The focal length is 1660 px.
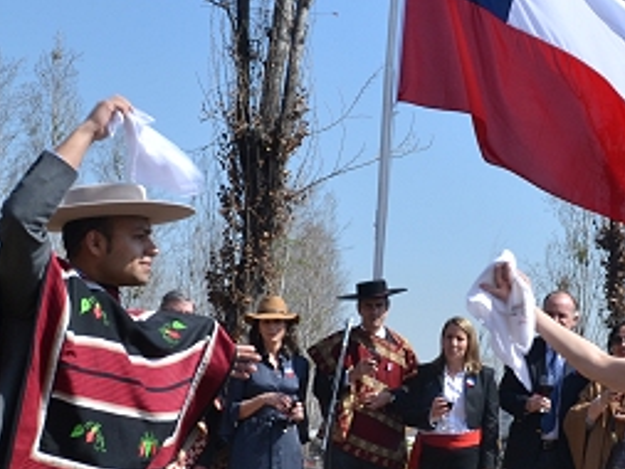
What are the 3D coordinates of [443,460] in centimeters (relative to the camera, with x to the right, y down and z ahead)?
(83, 144, 1047)

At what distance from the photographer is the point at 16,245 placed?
15.0 ft

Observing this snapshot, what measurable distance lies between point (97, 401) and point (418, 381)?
575 cm

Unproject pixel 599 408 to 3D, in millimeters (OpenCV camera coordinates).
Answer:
(1523, 925, 8715)

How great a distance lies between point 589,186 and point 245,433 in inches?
131

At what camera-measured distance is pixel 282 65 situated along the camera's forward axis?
1463 centimetres

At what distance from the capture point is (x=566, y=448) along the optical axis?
10499mm

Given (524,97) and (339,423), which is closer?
(524,97)

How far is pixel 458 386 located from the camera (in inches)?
410

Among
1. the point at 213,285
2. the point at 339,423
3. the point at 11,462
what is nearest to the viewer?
the point at 11,462

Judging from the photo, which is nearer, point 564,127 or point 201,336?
point 201,336

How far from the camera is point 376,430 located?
10.3 meters

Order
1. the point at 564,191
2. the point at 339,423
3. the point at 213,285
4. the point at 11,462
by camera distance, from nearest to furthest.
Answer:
1. the point at 11,462
2. the point at 564,191
3. the point at 339,423
4. the point at 213,285

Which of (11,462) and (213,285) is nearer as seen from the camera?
(11,462)

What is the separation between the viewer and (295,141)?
14.6m

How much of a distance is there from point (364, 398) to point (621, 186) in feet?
8.45

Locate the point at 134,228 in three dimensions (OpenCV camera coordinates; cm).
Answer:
(-54, -2, 510)

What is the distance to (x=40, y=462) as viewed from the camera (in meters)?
4.62

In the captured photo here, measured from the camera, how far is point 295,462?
1071cm

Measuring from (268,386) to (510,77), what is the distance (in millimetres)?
2998

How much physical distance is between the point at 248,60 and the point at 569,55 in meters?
6.45

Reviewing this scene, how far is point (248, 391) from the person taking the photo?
421 inches

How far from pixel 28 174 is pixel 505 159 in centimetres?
429
